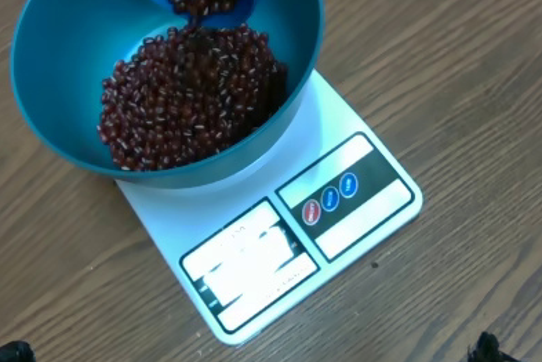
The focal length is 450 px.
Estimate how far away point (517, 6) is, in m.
0.320
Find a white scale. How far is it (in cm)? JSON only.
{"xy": [258, 234], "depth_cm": 27.5}
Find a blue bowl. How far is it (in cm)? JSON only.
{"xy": [88, 17], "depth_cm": 27.6}
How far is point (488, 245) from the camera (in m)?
0.271
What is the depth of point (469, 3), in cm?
32.7
